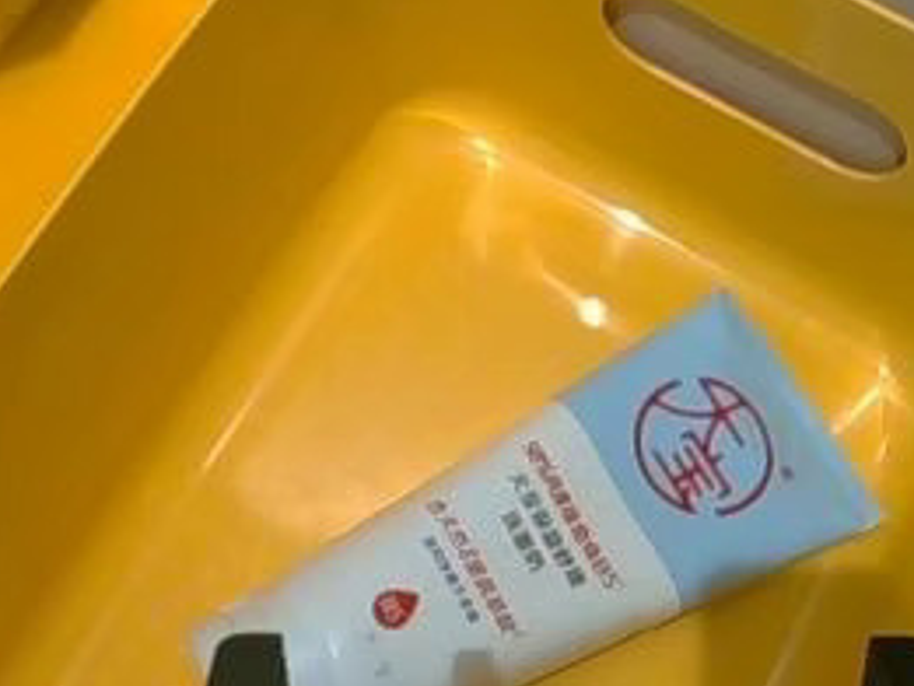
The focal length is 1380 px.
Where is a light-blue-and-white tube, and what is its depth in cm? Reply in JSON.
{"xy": [677, 474], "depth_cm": 34.1}
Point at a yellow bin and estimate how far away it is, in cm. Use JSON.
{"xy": [404, 187], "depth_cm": 39.6}
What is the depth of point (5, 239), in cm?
39.0
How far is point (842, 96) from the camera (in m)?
0.320
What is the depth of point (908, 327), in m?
0.374
